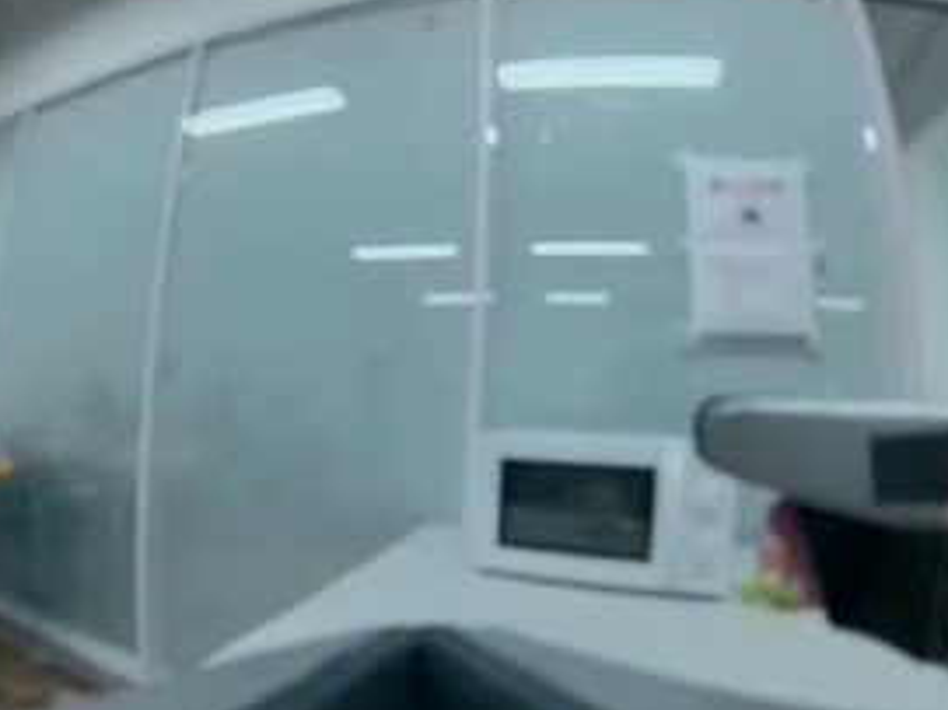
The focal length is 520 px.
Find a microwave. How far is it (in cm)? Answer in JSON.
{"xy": [589, 505], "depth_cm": 81.1}
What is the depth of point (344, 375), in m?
1.397
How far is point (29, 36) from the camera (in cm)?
210.8
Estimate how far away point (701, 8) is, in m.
1.189
